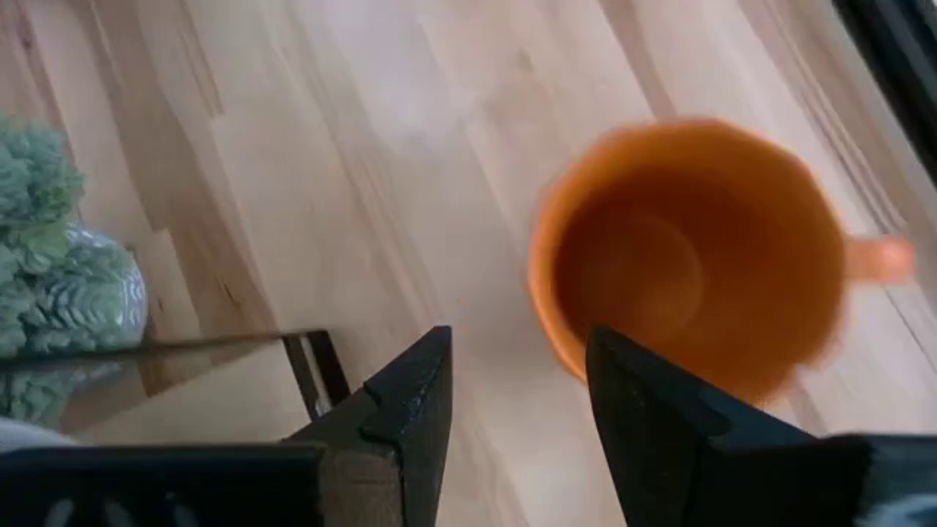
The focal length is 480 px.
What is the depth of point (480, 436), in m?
0.23
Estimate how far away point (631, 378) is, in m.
0.08
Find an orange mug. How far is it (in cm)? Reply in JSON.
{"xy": [694, 253], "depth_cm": 21.4}
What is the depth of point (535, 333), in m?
0.23
